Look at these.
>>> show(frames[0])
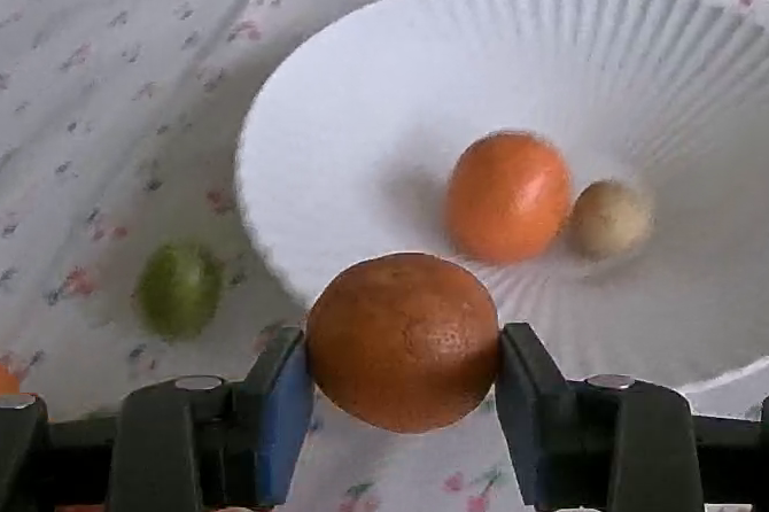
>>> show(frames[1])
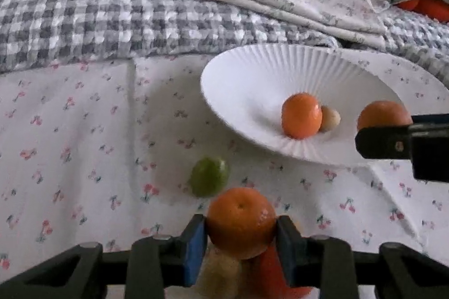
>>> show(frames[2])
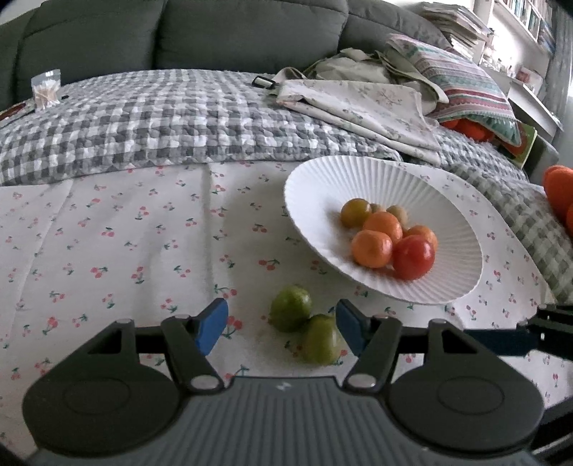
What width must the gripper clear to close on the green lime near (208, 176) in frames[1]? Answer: 2.9cm.
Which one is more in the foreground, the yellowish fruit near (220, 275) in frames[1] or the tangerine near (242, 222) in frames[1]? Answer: The tangerine.
